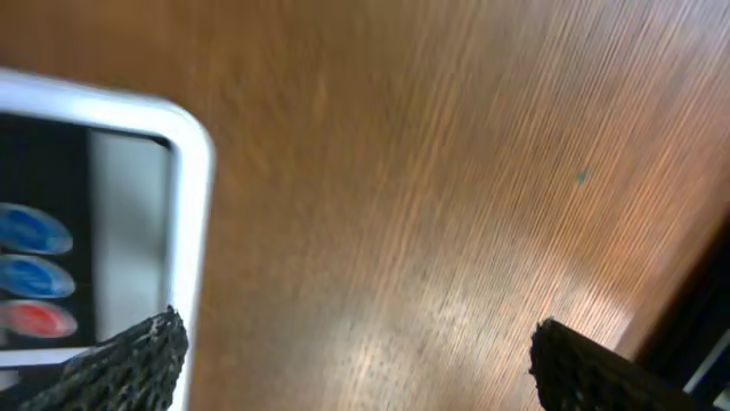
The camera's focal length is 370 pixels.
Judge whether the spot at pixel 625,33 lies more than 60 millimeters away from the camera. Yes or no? yes
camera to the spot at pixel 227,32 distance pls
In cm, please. 9.7 centimeters
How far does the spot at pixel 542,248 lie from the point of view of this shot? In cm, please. 14.9 centimeters
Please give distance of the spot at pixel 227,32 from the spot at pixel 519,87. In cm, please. 8.9 centimeters
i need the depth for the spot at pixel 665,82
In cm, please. 12.9 centimeters
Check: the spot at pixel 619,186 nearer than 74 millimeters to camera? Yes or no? no
